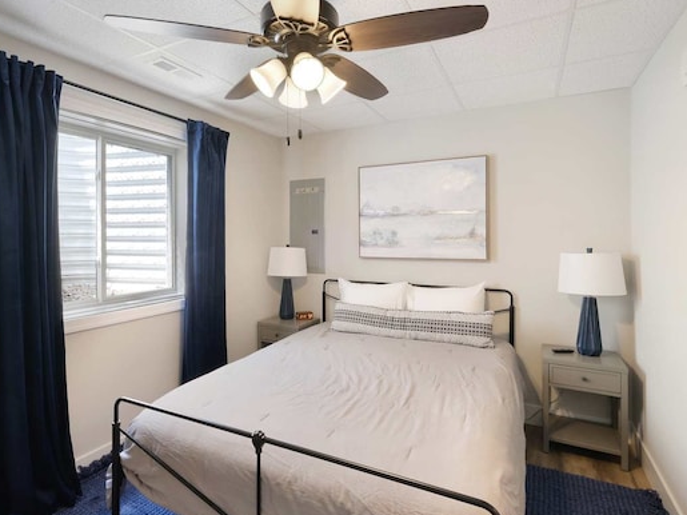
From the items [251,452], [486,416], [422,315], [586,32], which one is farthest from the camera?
[422,315]

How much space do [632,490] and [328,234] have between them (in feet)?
9.20

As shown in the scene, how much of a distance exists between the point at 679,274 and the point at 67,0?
3.11 metres

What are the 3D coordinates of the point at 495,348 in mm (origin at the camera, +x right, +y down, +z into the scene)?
(1049, 634, 2797)

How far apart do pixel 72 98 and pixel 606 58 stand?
3.13m

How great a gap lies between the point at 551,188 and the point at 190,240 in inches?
110

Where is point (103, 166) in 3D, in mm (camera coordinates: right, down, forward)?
(-1610, -611, 2548)

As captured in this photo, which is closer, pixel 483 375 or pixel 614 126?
pixel 483 375

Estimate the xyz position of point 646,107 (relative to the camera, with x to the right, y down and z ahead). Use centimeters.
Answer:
(182, -91, 246)

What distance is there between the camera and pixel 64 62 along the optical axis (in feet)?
7.21

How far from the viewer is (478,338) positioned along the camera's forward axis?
284 cm

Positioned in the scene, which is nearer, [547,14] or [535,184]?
[547,14]

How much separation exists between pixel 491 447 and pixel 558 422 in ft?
5.97

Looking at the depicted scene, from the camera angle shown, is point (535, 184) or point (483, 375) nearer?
point (483, 375)

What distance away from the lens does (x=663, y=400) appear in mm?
2196

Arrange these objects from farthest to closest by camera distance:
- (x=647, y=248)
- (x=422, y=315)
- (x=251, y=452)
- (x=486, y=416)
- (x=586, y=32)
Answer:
(x=422, y=315), (x=647, y=248), (x=586, y=32), (x=486, y=416), (x=251, y=452)

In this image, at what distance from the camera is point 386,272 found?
142 inches

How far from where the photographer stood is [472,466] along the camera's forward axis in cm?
137

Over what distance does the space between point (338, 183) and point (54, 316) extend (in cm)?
253

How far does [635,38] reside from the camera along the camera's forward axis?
2.13 m

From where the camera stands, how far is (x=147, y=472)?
1650 mm

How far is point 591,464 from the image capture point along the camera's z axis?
2.58 meters

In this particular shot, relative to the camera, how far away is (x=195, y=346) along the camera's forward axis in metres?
2.97
